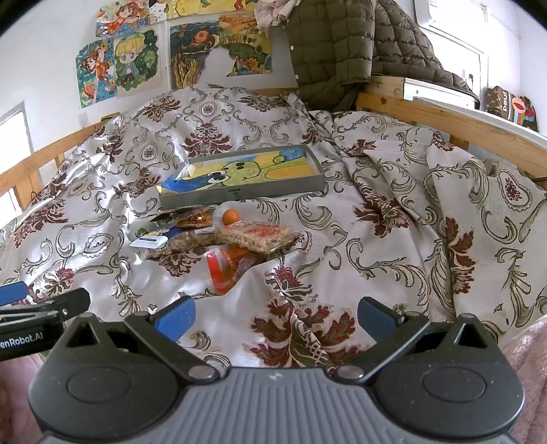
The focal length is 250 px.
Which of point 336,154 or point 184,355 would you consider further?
point 336,154

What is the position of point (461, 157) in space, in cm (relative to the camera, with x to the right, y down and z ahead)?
(32.1, -13.8, 34.0)

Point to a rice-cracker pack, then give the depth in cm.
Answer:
(256, 236), 34.0 cm

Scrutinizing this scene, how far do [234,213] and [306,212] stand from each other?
0.398 ft

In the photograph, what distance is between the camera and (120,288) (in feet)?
0.967

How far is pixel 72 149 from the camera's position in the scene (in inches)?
26.79

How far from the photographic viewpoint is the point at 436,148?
1.262 ft

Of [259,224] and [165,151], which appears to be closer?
[259,224]

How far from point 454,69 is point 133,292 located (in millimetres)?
2148

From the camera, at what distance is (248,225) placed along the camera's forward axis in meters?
0.381

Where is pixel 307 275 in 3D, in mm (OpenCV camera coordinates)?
(39, 48, 314)

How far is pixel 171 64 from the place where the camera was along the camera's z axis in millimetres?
975

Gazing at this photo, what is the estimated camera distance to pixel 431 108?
46.7 centimetres

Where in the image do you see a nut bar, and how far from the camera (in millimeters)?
[184,242], 382 millimeters

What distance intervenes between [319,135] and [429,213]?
45.4 cm

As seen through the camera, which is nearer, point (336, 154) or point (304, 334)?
point (304, 334)

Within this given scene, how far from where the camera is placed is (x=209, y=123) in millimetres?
769

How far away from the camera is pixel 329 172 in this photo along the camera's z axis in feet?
1.809

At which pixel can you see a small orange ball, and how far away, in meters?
(231, 216), 0.426 meters

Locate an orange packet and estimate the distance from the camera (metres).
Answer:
[227, 268], 0.321 metres

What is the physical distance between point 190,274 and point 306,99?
887 millimetres
